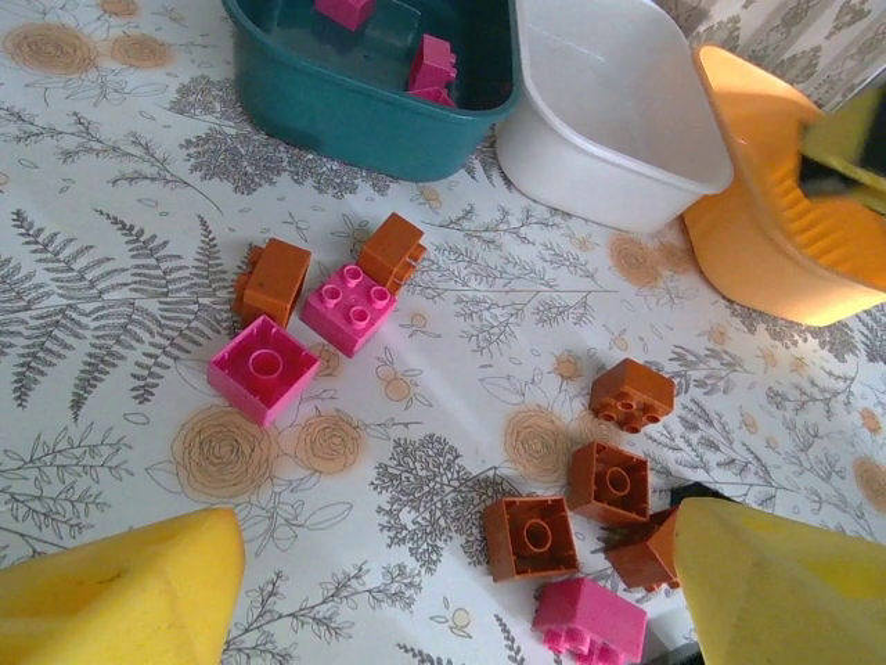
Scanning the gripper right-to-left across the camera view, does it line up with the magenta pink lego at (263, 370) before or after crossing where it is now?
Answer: after
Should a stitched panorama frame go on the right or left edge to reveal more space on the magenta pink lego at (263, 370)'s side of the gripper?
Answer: left
